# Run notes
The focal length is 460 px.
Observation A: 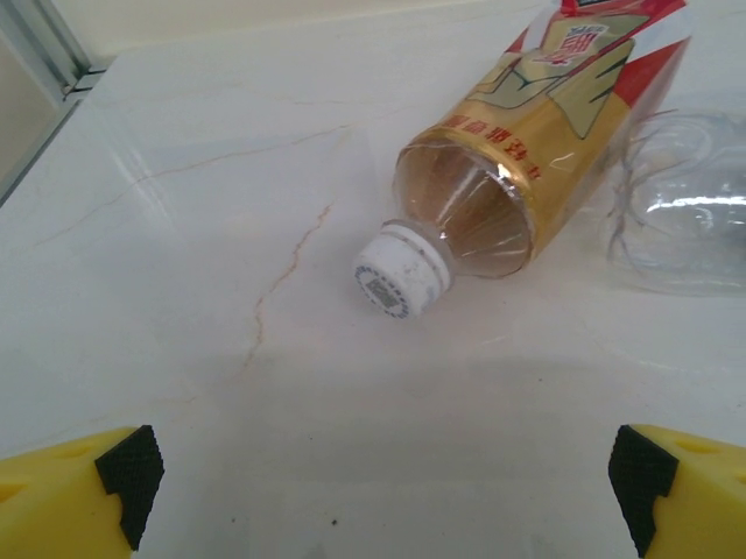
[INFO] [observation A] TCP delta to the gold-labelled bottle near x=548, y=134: right by 6 cm, then up by 5 cm, then forward by 9 cm
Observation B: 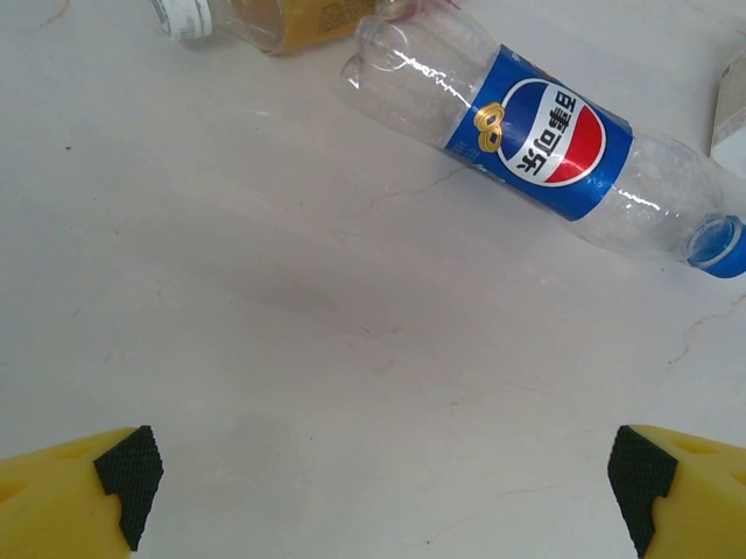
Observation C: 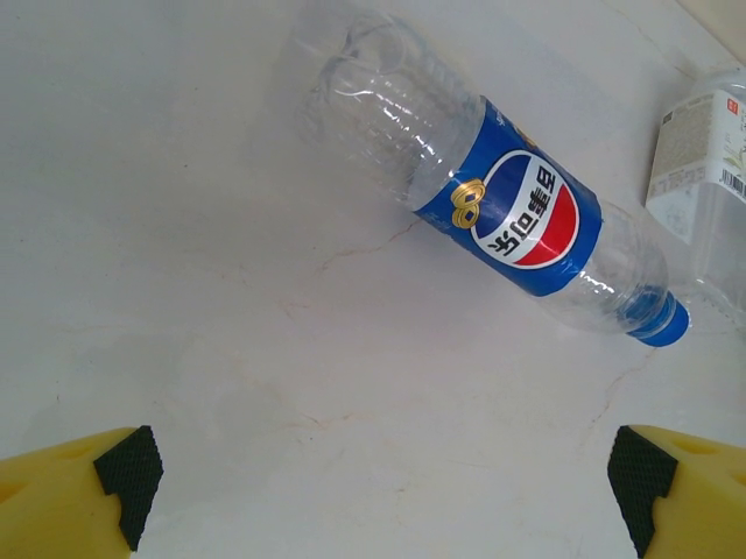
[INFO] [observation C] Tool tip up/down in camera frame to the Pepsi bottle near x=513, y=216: up
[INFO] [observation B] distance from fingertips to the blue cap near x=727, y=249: 23 cm
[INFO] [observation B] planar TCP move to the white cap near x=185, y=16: left by 8 cm, then up by 9 cm
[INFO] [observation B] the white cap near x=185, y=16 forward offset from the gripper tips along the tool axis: 16 cm
